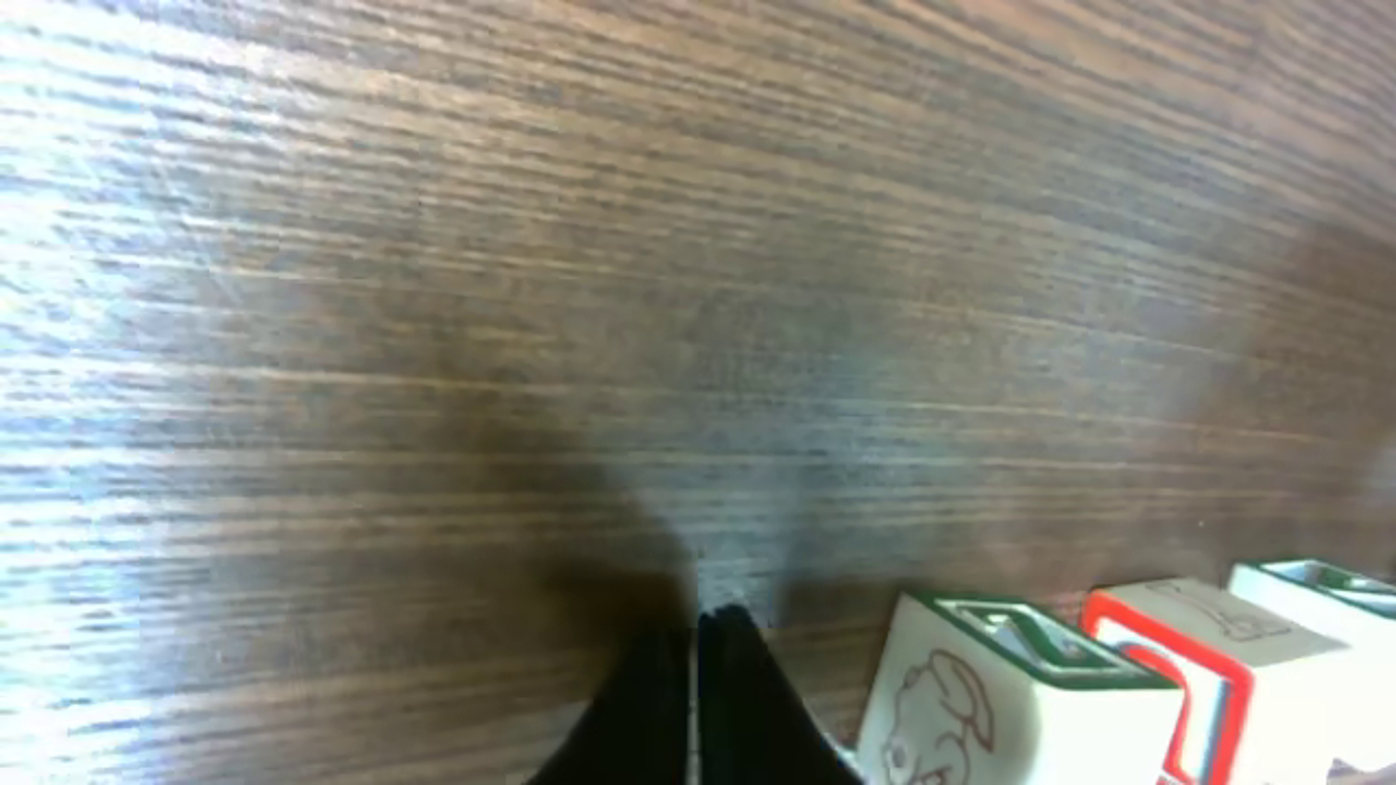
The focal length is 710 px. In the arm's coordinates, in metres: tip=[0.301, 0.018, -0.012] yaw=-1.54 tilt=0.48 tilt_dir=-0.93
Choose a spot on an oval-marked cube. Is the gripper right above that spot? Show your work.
Oval-marked cube: pixel (1320, 596)
Going straight down, the gripper lands at: (680, 627)
Gap right in the image: about 0.133 m
Gap up in the image: about -0.015 m (measured in the arm's xy plane; from this camera angle, the point appears above the landing spot)
Image right, in the arm's axes = (cos(yaw), sin(yaw)) = (cos(-1.54), sin(-1.54)) = (0.031, -1.000)
Image up, in the arm's axes = (-sin(yaw), cos(yaw)) = (1.000, 0.031)
Move = gap right * image right + gap up * image up = 0.133 * (0.031, -1.000) + (-0.015) * (1.000, 0.031) = (-0.011, -0.133) m
Goal = tip + move = (0.301, 0.018) + (-0.011, -0.133) = (0.290, -0.115) m
Distance to move = sqrt((-0.011)^2 + (-0.133)^2) = 0.133 m
Lined up (within 0.02 m)? 0.133 >= 0.02, so no
